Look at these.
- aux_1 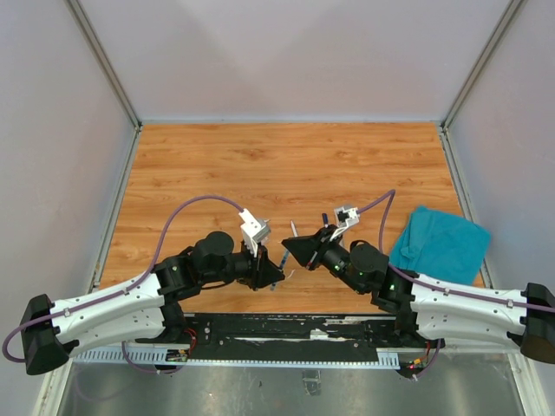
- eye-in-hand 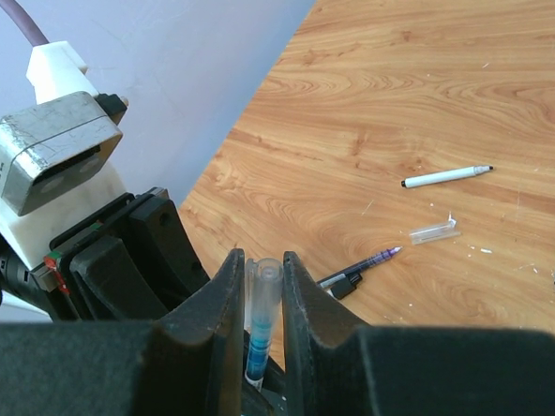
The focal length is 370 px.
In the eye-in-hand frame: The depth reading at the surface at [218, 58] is 0.72 meters.
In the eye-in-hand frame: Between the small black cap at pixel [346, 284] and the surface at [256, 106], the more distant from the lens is the surface at [256, 106].
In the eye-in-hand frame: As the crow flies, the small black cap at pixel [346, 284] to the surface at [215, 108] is 0.51 meters.
